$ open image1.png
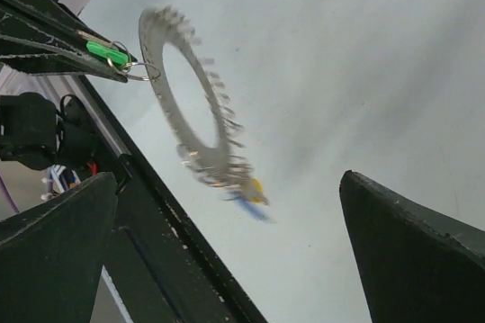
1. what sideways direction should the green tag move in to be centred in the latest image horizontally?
Right.
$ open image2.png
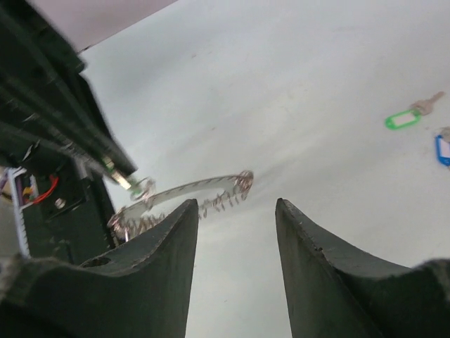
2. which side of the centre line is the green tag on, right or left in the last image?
Right.
